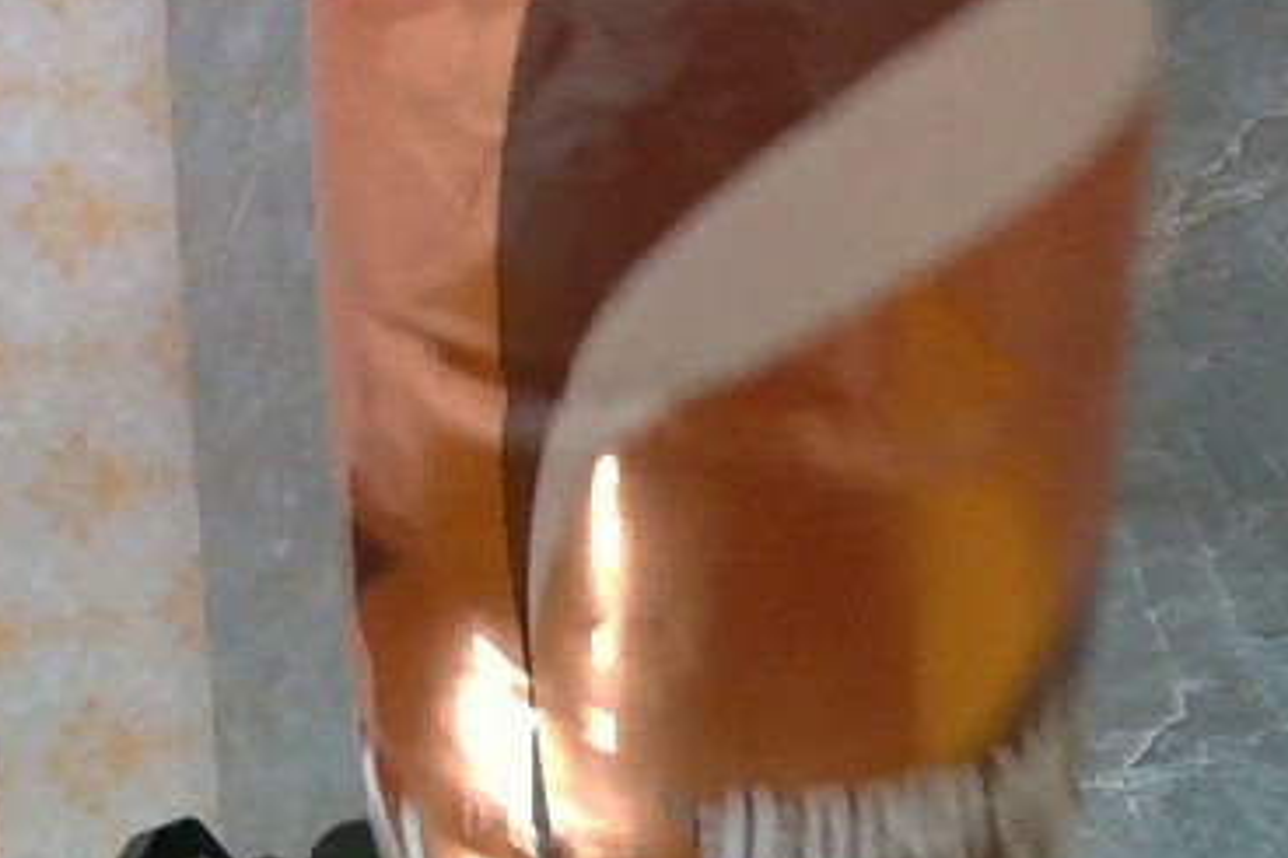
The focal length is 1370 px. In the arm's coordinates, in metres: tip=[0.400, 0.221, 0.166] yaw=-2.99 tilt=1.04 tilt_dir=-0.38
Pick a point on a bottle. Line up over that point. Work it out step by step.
Bottle: at (754, 471)
Where the gripper would land: (667, 762)
Gap right in the picture: about 0.015 m
Gap up in the picture: about 0.022 m
Picture right, in the arm's axes = (cos(yaw), sin(yaw)) = (cos(-2.99), sin(-2.99)) = (-0.989, -0.151)
Picture up, in the arm's axes = (-sin(yaw), cos(yaw)) = (0.151, -0.989)
Move = gap right * picture right + gap up * picture up = 0.015 * (-0.989, -0.151) + 0.022 * (0.151, -0.989) = (-0.012, -0.024) m
New position = tip + move = (0.400, 0.221) + (-0.012, -0.024) = (0.388, 0.197) m
Distance to move = sqrt((-0.012)^2 + (-0.024)^2) = 0.027 m
Lined up to begin with (within 0.02 m)? 0.027 >= 0.02, so no
